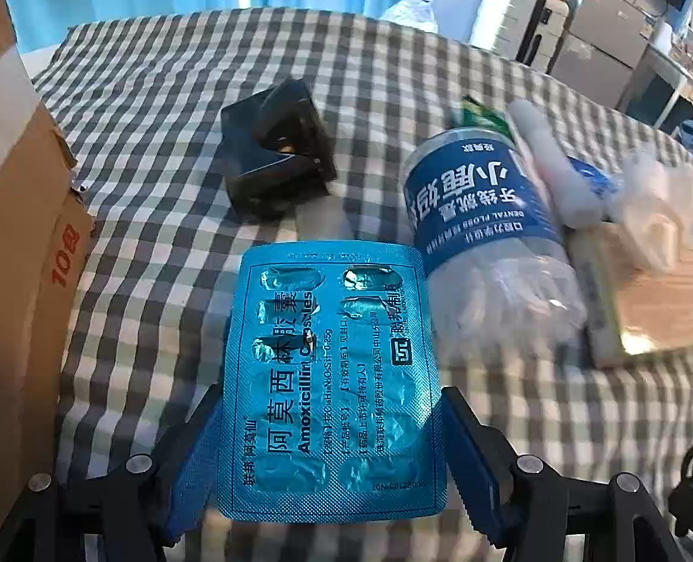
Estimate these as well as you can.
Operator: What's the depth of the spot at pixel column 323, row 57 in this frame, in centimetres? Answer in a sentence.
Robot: The spot at pixel column 323, row 57 sits about 22.7cm away.
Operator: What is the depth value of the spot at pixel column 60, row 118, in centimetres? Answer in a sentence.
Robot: Its depth is about 18.8cm.
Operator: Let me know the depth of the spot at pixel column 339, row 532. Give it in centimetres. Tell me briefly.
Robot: About 10.4cm from the camera.
